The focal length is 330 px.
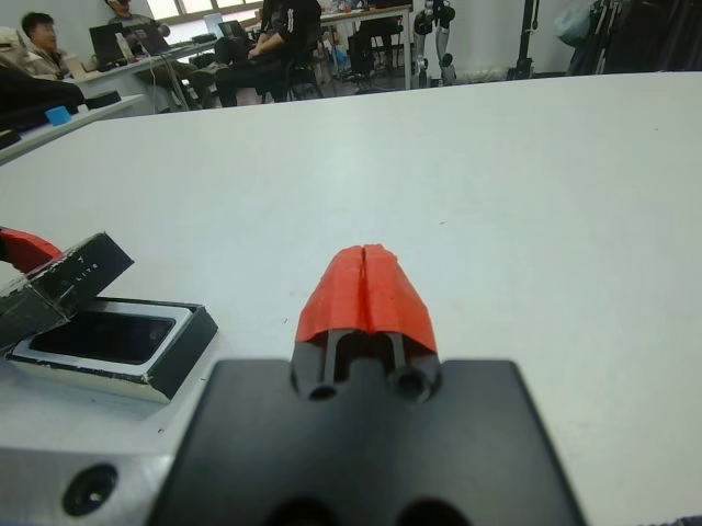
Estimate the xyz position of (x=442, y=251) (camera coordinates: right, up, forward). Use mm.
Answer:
(54, 22, 220)

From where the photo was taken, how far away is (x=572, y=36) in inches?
93.00

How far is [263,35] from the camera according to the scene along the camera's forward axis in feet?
7.660

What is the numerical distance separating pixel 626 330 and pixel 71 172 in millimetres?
669

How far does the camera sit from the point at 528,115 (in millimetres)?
397

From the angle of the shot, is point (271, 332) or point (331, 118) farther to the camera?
point (331, 118)

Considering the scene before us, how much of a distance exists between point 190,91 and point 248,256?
321.1cm

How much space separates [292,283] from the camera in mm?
217

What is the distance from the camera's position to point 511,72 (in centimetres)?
257.1

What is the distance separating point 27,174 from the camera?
51.3cm

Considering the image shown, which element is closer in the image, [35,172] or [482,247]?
[482,247]

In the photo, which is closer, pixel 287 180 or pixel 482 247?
pixel 482 247

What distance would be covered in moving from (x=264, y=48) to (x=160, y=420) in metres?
2.808

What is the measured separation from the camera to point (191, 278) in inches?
9.31

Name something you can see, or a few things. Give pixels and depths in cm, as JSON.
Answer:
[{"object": "lid", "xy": [60, 282], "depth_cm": 15.8}, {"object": "box", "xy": [122, 341], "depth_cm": 17.1}]

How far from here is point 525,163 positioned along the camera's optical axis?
0.301 metres

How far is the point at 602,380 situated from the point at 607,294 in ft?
0.189

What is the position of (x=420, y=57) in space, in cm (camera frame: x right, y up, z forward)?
(45.6, 175.3, 252.2)
